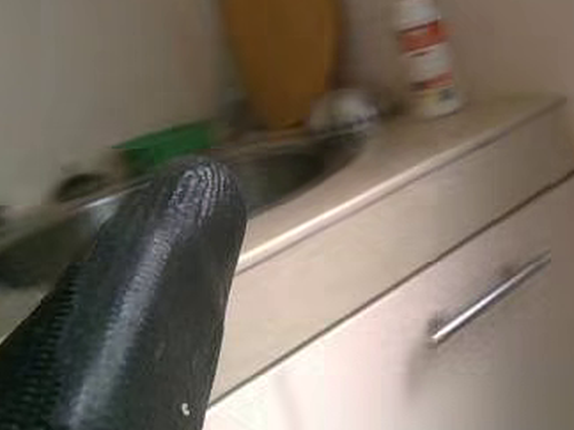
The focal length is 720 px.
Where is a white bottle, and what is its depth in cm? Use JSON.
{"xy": [434, 94], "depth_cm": 78.6}
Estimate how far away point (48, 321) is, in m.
0.06
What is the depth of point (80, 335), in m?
0.06
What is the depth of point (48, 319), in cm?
6.4
